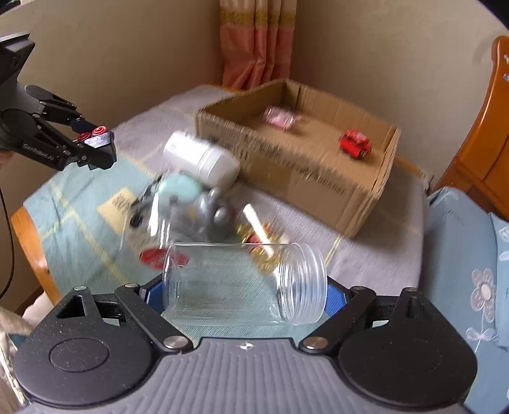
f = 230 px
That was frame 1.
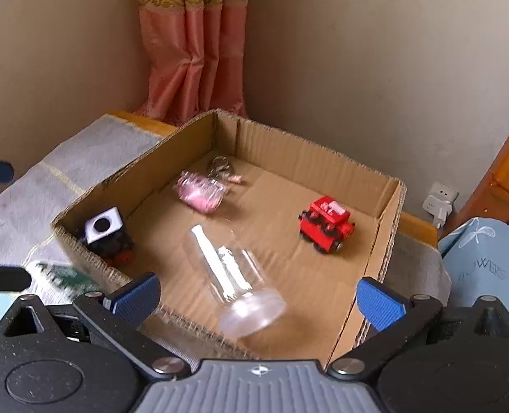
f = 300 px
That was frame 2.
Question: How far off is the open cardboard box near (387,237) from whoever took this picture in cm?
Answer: 25.8

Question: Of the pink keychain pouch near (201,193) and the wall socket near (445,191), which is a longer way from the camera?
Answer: wall socket

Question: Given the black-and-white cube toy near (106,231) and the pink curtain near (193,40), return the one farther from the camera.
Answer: pink curtain

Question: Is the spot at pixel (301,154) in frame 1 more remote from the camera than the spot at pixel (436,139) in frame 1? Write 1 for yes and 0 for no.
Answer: 0

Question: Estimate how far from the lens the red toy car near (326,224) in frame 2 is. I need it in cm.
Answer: 29.5

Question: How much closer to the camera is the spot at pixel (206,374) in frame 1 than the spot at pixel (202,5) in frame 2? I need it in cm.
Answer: 46.7

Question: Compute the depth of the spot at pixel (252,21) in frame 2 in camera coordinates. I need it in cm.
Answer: 79.3

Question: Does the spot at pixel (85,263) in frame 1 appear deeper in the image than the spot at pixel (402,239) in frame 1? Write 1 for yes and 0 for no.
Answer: 0

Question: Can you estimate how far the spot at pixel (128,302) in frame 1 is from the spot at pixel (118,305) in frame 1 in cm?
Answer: 0.8

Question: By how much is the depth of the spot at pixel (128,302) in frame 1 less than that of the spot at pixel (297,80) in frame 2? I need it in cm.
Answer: 77.3

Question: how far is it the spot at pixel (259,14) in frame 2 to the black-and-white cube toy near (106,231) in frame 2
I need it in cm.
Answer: 80.0

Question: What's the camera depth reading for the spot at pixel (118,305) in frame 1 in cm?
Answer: 7.9

